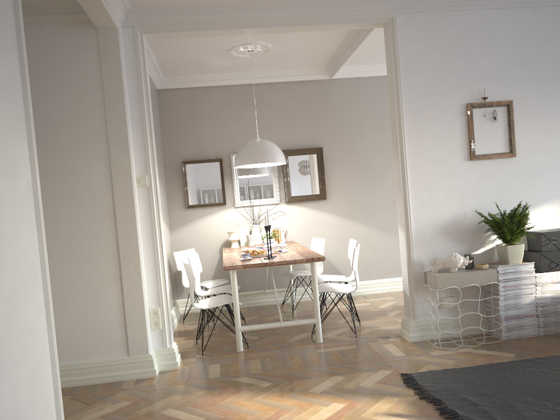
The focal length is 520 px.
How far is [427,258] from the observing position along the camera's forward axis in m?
4.25

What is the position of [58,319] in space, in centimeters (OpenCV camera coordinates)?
(-165, 82, 380)

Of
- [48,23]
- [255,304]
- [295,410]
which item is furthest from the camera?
[255,304]

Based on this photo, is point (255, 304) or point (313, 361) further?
point (255, 304)

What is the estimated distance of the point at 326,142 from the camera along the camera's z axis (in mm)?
6309

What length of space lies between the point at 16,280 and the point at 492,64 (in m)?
4.00

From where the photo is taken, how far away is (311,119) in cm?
628

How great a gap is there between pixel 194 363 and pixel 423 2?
3.43m

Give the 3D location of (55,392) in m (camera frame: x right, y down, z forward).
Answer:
(-0.80, 0.65, 1.81)

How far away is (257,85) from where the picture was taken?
20.4ft

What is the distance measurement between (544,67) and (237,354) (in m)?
3.51

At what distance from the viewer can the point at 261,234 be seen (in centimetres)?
613

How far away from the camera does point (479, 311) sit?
4.30 m

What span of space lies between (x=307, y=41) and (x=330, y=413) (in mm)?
3575

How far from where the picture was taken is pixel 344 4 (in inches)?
162

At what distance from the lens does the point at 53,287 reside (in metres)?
3.80

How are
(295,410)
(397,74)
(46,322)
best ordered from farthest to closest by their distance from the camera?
1. (397,74)
2. (295,410)
3. (46,322)

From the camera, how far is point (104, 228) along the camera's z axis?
3.83 m

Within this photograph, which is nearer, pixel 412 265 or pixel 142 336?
pixel 142 336

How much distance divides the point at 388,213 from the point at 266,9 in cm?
320

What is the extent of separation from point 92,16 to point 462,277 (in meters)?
3.28

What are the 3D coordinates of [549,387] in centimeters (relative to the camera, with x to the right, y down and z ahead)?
(160, 106, 304)
